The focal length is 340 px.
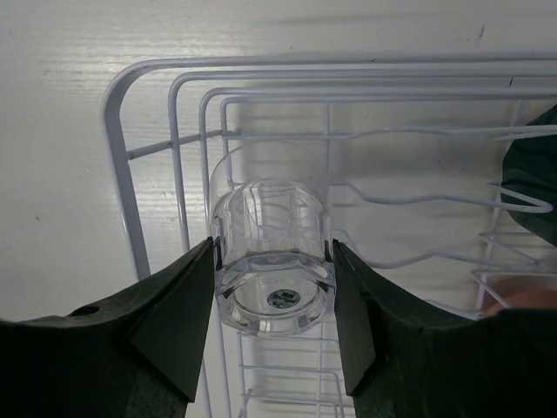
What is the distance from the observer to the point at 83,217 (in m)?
0.258

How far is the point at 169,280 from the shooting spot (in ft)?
0.321

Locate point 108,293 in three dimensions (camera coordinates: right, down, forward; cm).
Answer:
(-14.6, 7.1, 28.1)

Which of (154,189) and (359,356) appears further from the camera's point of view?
(154,189)

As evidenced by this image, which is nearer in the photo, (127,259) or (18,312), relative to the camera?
(127,259)

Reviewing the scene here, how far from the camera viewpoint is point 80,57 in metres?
0.218

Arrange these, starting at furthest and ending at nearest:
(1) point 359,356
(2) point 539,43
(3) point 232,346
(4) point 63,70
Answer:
1. (3) point 232,346
2. (4) point 63,70
3. (2) point 539,43
4. (1) point 359,356

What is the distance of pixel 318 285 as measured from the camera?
0.421 ft

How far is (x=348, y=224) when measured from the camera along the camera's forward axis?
0.245 meters

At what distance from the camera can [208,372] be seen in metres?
0.304

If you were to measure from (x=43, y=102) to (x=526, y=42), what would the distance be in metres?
0.308

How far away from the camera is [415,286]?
0.259m

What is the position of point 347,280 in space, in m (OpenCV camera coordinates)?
(0.019, 0.023, 0.106)

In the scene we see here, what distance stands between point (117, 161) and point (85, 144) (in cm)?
14.3

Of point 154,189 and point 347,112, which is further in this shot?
point 154,189

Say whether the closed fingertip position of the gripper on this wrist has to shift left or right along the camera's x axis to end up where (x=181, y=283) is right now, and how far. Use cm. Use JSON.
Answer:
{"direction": "left", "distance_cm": 2.5}

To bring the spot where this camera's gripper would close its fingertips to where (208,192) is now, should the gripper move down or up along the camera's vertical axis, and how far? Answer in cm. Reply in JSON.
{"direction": "up", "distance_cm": 2.9}

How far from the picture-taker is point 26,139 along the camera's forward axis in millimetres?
240

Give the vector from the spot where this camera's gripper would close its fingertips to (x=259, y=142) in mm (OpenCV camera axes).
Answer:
(-10, -57, 54)

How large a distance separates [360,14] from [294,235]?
0.146 m

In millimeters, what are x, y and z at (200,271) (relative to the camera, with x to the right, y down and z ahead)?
(-30, 23, 121)

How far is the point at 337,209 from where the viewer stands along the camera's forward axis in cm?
24.2

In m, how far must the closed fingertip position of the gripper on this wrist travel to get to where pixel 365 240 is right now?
0.118

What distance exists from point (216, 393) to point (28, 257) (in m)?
0.198

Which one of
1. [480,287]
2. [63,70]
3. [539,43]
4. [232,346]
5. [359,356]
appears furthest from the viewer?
[232,346]

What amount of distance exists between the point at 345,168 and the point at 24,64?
0.222 metres

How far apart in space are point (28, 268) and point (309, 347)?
0.241 meters
